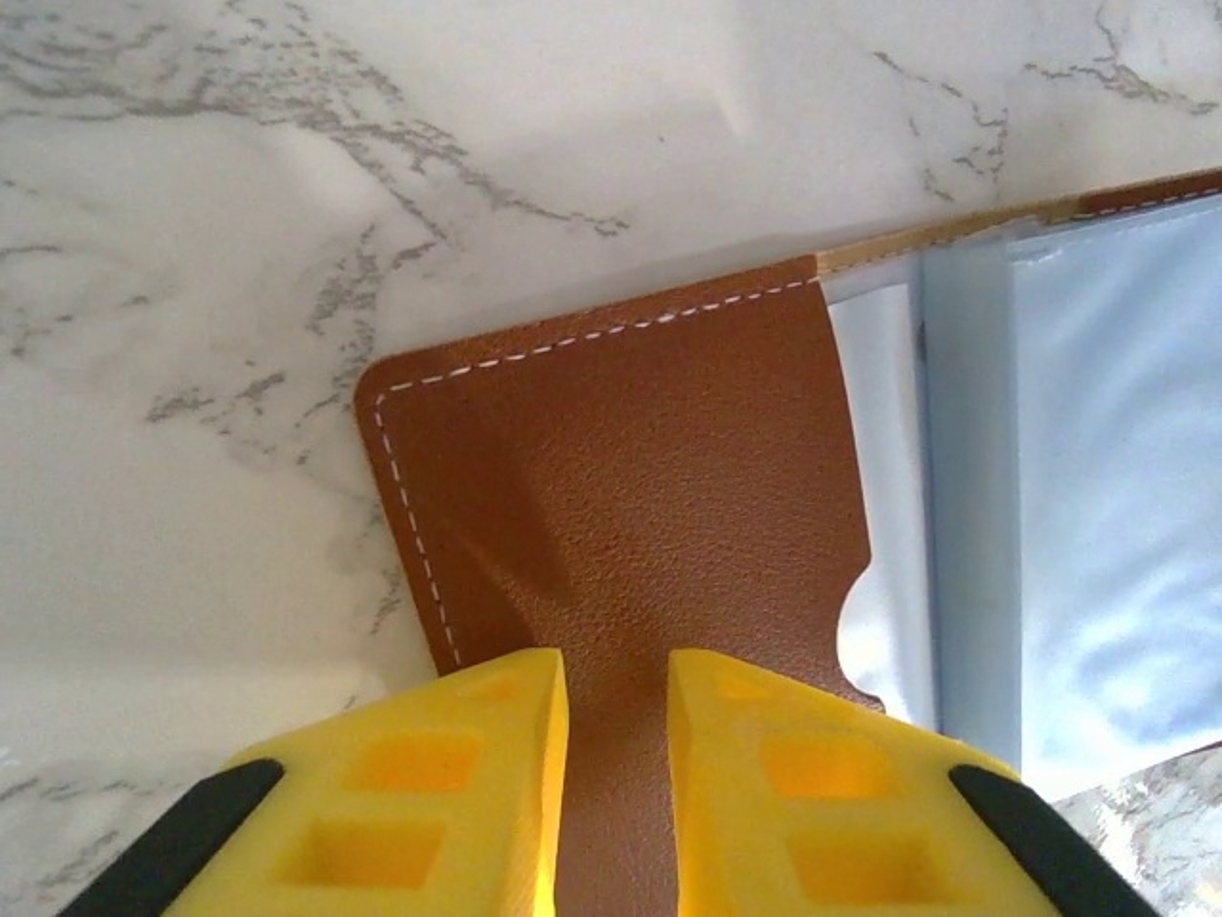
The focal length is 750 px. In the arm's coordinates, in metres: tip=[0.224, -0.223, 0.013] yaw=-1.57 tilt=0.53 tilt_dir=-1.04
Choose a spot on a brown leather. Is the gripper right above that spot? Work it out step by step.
Brown leather: at (621, 486)
Spot straight below the gripper: (610, 682)
Offset right in the picture: about 0.001 m
Offset up in the picture: about 0.026 m
Picture right, in the arm's axes = (cos(yaw), sin(yaw)) = (cos(-1.57), sin(-1.57)) = (0.001, -1.000)
Picture up, in the arm's axes = (-sin(yaw), cos(yaw)) = (1.000, 0.001)
Move = offset right * picture right + offset up * picture up = 0.001 * (0.001, -1.000) + 0.026 * (1.000, 0.001) = (0.026, -0.001) m
New position = tip + move = (0.224, -0.223) + (0.026, -0.001) = (0.250, -0.224) m
Length of the move = sqrt(0.026^2 + (-0.001)^2) = 0.026 m
Lined up (within 0.02 m)? 0.026 >= 0.02, so no
